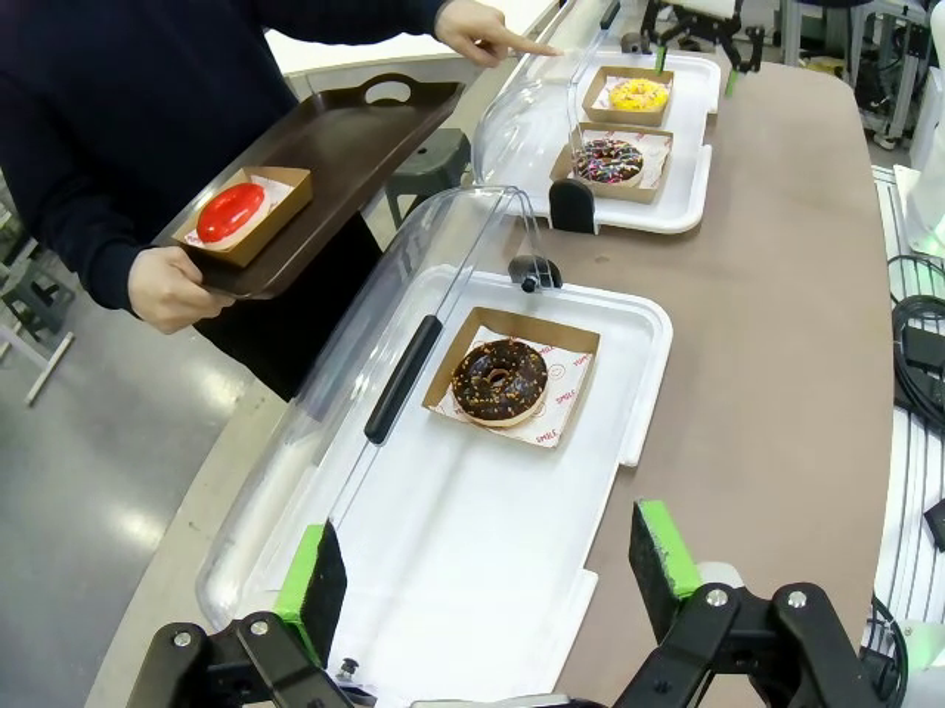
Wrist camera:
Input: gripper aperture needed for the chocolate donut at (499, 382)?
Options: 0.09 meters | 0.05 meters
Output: 0.09 meters
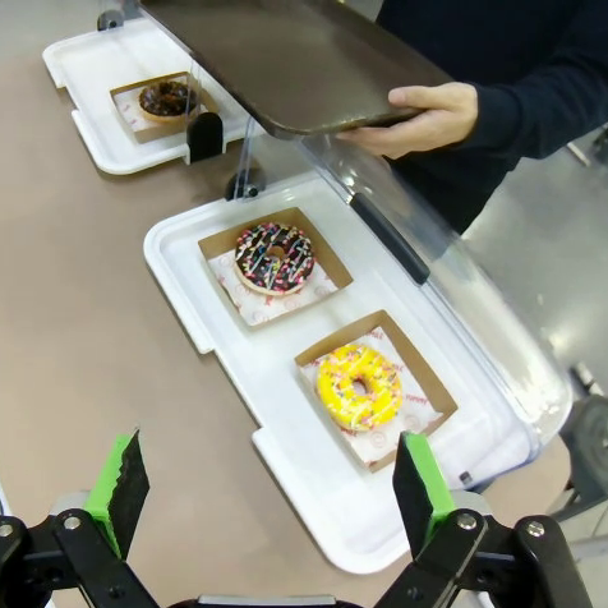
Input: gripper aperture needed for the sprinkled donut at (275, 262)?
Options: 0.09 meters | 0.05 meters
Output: 0.09 meters
